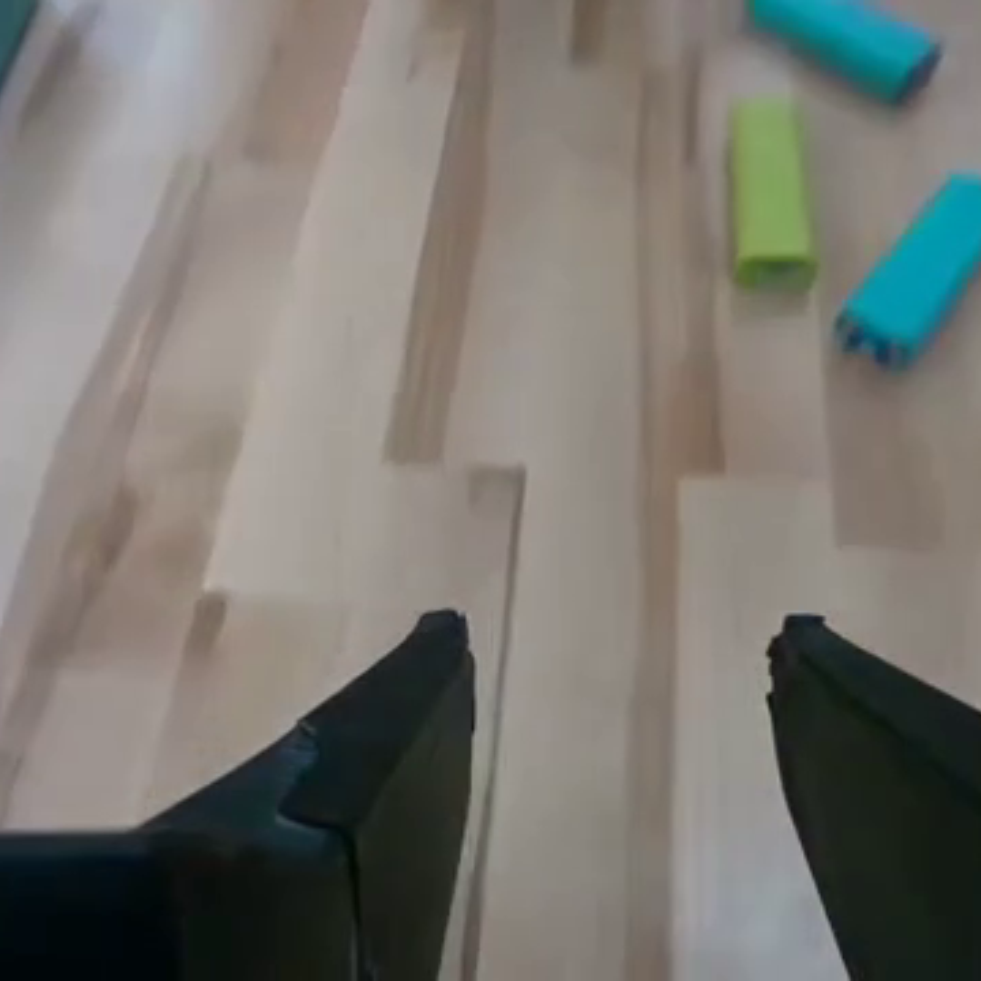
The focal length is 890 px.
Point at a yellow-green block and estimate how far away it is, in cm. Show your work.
Pixel: (769, 189)
Edges: (734, 194), (805, 192)
Span in the image = sqrt((805 - 734)^2 + (194 - 192)^2) = 71 px
Actual span: about 2.3 cm
Distance from the camera = focal length * actual span / span in the image = 890 * 2.3 / 71 = 28.8 cm
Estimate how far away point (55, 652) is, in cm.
23.9
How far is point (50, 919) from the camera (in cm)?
3.6
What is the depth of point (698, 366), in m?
0.27
